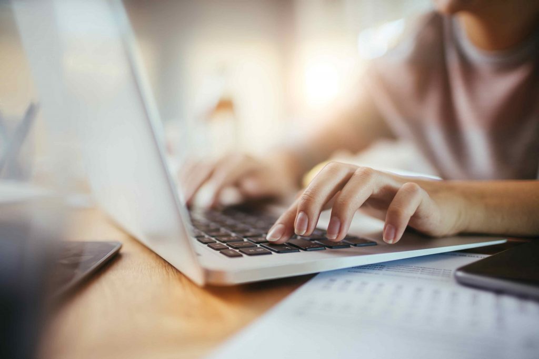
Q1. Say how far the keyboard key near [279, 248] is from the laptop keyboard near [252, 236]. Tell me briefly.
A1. I get 5.1 centimetres.

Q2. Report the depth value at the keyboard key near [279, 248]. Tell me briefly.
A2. Somewhere near 29.6 centimetres.

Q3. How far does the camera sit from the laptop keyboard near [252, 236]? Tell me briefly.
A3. Approximately 34.4 centimetres.

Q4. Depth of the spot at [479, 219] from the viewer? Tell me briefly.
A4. Approximately 37.3 centimetres.

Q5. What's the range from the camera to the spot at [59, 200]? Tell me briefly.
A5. It's about 25.8 centimetres away.

